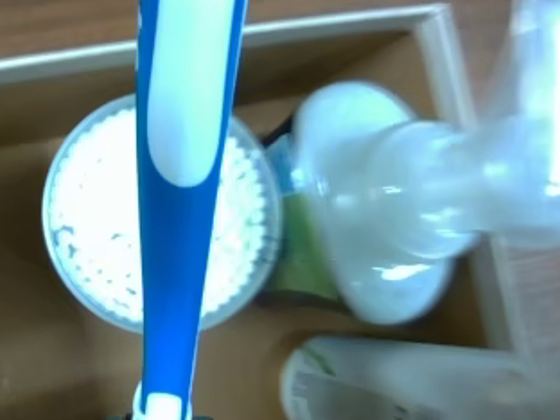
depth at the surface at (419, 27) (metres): 0.22
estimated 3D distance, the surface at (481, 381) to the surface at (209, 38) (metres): 0.14
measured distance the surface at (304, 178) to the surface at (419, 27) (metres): 0.07
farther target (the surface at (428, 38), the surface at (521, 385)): surface at (428, 38)
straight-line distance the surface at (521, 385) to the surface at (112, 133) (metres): 0.14
